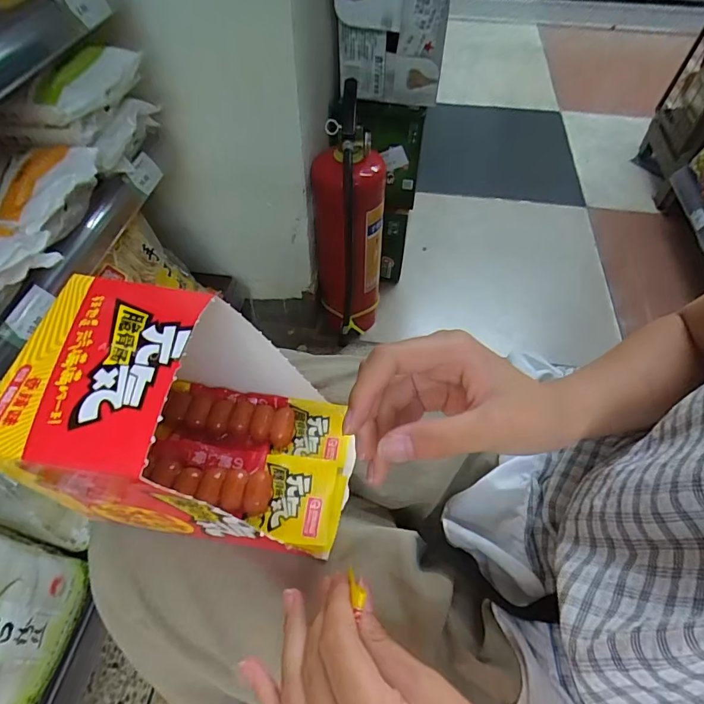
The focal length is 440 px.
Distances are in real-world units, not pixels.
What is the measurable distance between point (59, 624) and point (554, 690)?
0.55 m

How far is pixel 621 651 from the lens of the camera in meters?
0.19

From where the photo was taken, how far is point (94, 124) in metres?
0.52

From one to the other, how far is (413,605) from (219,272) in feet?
2.79

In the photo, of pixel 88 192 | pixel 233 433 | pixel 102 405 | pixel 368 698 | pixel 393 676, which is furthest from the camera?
pixel 88 192

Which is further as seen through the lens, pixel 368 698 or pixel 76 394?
pixel 76 394

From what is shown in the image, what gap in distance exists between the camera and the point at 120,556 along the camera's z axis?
32.1 centimetres

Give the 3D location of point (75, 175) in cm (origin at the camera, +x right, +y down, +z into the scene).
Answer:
(-30.9, -19.7, 49.2)

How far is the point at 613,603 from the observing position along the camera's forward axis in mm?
225

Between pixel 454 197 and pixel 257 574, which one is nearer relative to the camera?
pixel 257 574

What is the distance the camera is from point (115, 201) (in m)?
0.69

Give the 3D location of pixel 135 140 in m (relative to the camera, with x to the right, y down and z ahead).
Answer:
(-0.298, -0.291, 0.604)

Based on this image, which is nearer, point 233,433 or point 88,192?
point 233,433

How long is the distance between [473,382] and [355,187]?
2.215ft

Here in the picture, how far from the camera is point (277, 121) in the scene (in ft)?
2.28

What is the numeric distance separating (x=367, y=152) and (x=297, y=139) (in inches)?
5.63

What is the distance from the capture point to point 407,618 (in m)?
0.30

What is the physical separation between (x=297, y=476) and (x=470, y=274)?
3.919 feet

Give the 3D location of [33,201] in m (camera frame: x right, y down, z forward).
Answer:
(-0.332, -0.157, 0.458)

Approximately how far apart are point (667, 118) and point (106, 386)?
1.63 m

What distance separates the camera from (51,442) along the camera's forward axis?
20.1 centimetres

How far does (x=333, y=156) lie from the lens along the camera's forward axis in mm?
807

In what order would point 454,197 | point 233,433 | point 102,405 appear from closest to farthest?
point 102,405 → point 233,433 → point 454,197
